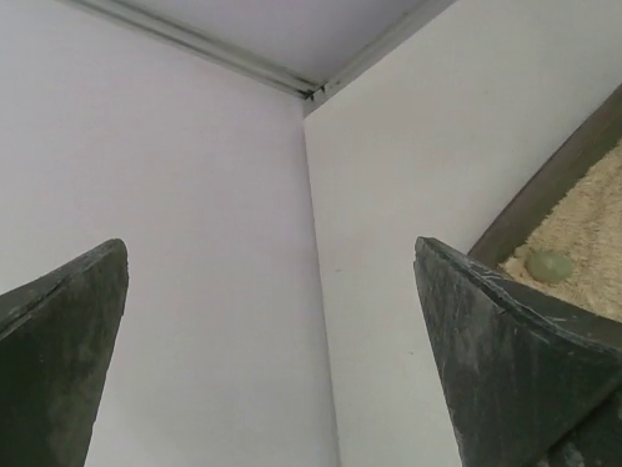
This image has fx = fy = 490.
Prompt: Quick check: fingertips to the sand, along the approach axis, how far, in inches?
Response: Approx. 6.3 inches.

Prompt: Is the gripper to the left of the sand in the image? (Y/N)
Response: Y.

